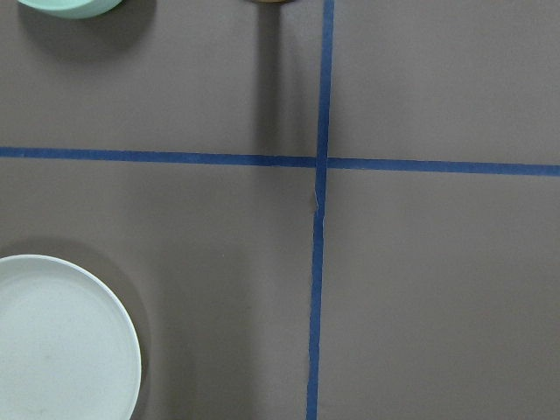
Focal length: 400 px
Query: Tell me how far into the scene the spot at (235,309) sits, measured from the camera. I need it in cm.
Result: 38.2 centimetres
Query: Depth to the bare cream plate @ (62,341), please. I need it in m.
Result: 0.387 metres
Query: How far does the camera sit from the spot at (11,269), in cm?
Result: 37.4 centimetres
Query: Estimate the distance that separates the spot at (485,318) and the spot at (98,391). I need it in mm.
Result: 370 millimetres
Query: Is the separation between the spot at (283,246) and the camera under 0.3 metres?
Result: no
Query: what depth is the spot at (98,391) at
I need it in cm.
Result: 38.5 centimetres
